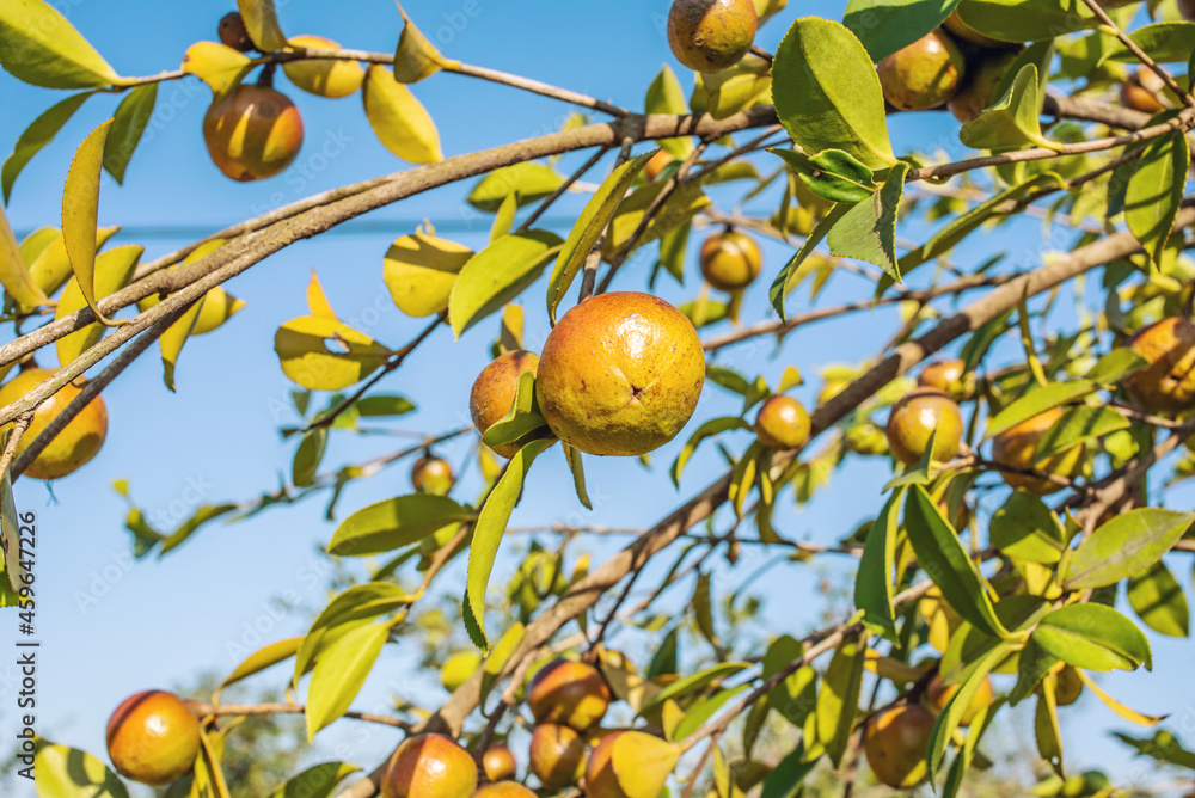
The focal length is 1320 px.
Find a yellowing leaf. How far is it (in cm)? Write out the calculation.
Pixel: (84, 213)
Endpoints: (91, 132), (100, 323)
Span in pixels = sqrt((100 - 91)^2 + (323 - 132)^2) = 191 px
Physical span ≈ 5.1 cm
Distance from the camera = focal length * physical span / span in pixels = 1320 * 5.1 / 191 = 35.2 cm
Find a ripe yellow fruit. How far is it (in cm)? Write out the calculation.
Pixel: (620, 374)
Endpoints: (551, 427), (691, 321)
Span in pixels = sqrt((691 - 551)^2 + (427 - 321)^2) = 176 px
Physical span ≈ 4.3 cm
Distance from the camera = focal length * physical span / span in pixels = 1320 * 4.3 / 176 = 32.2 cm
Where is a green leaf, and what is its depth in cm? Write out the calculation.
Pixel: (494, 534)
Endpoints: (475, 644), (532, 441)
Span in pixels = sqrt((532 - 475)^2 + (644 - 441)^2) = 211 px
Physical span ≈ 5.3 cm
Distance from the camera = focal length * physical span / span in pixels = 1320 * 5.3 / 211 = 33.2 cm
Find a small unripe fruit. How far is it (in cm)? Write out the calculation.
Pixel: (500, 393)
Endpoints: (494, 450), (513, 351)
Span in pixels = sqrt((513 - 494)^2 + (450 - 351)^2) = 101 px
Physical span ≈ 2.7 cm
Distance from the camera = focal length * physical span / span in pixels = 1320 * 2.7 / 101 = 35.3 cm
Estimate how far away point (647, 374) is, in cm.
32.6
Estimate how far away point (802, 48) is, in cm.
35.0
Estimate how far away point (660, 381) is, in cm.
32.9
